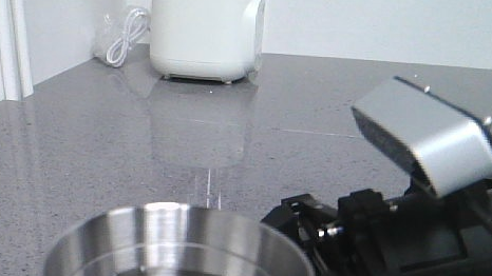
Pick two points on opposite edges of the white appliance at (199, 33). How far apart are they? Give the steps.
Actual size ≈ 21.1 cm
Endpoints: (150, 33), (262, 33)
Size in pixels = 262 − 150 = 112 px
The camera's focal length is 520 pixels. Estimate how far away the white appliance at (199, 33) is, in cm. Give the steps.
Depth = focal length × actual size ÷ size in pixels = 520 × 21.1 ÷ 112 = 98.0 cm
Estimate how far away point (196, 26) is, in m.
0.940
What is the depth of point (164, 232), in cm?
10.9
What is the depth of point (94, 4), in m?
1.119
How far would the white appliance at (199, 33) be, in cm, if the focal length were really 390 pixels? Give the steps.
Depth = focal length × actual size ÷ size in pixels = 390 × 21.1 ÷ 112 = 73.5 cm
